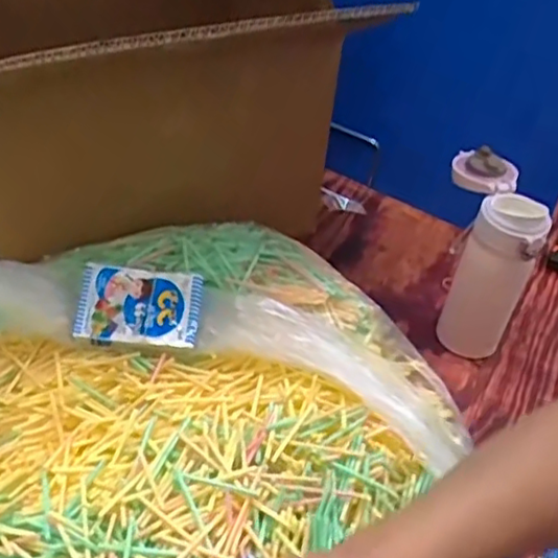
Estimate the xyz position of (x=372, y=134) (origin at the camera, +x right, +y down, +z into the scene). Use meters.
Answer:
(0.130, -0.202, 0.920)

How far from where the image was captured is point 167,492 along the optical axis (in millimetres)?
485

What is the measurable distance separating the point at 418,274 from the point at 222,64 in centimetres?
36.7

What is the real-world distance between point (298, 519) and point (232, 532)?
1.99 inches

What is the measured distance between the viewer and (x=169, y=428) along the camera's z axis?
1.773ft

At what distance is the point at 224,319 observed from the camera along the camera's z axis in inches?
23.28

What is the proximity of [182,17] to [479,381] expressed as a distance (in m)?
0.60

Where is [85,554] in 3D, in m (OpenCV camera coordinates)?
(-0.135, 0.192, 0.464)

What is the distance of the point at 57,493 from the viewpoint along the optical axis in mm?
505

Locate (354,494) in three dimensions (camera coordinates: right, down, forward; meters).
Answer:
(0.056, 0.160, 0.495)

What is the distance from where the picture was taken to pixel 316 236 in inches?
34.51

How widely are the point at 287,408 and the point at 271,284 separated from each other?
0.13m

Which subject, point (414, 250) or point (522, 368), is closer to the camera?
point (522, 368)

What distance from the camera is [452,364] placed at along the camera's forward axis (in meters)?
0.71

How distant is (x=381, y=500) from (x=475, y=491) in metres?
0.17

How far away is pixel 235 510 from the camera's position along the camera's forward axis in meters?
0.48

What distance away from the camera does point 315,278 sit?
633 mm

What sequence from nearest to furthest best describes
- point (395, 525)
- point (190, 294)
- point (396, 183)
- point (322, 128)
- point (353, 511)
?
point (395, 525)
point (353, 511)
point (190, 294)
point (322, 128)
point (396, 183)

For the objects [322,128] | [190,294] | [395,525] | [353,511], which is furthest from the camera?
[322,128]

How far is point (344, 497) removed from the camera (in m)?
0.49

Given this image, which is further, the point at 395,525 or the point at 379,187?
the point at 379,187

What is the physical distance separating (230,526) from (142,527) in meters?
0.06

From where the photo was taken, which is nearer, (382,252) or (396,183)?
(382,252)
